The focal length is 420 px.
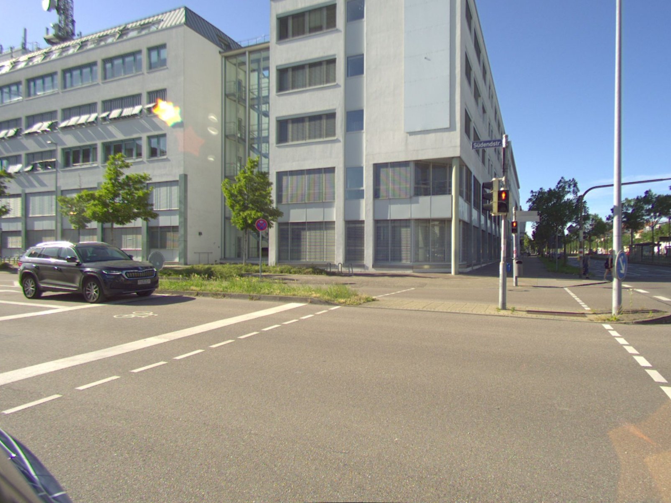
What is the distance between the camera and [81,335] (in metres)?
7.75

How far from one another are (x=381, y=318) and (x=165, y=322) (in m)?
4.55

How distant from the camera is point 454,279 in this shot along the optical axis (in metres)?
22.8

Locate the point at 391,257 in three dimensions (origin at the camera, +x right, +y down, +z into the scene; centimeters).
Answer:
(352, 34, 2615)

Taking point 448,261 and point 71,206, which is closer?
point 448,261

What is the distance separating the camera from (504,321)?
339 inches

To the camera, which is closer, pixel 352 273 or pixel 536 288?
pixel 536 288

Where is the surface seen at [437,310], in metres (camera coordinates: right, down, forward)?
(2.48, 1.40, 10.00)

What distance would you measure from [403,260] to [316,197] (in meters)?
9.23

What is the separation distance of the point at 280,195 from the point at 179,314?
20.2 metres

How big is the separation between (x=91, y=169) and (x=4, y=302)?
1141 inches

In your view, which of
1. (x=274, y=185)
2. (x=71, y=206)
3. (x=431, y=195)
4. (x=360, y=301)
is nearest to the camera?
(x=360, y=301)

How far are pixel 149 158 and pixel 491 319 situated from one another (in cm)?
3347

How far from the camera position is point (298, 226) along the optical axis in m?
30.9

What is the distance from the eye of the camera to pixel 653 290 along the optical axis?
15.9 m

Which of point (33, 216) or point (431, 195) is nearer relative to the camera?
point (431, 195)

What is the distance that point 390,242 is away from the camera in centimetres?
2619

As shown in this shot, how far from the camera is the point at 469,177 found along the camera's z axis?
2835 centimetres

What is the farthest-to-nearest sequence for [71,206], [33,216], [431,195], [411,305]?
[33,216], [71,206], [431,195], [411,305]

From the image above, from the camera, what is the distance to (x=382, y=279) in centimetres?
2161

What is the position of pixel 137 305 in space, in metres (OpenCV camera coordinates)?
(-5.28, 1.41, 11.47)

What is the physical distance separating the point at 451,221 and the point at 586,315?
57.6 ft

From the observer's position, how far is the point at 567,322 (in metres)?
8.45
